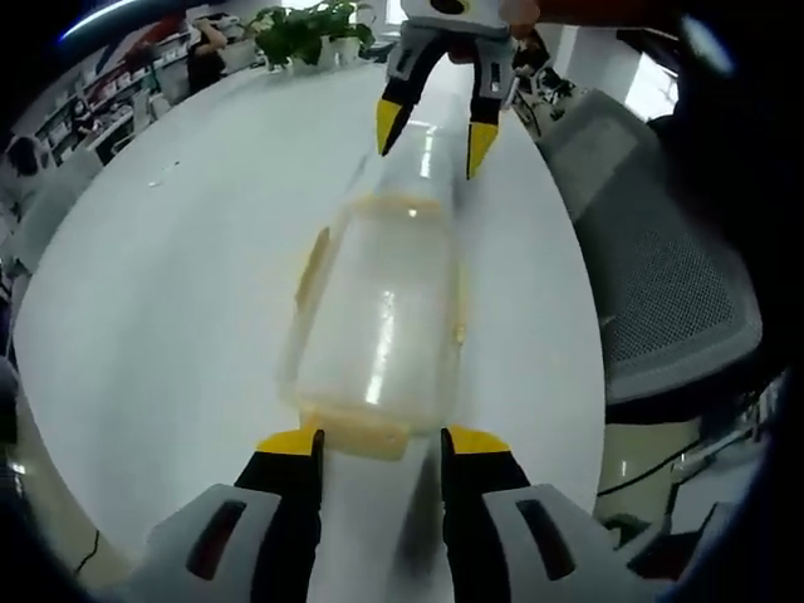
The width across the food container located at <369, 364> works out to 117 mm.
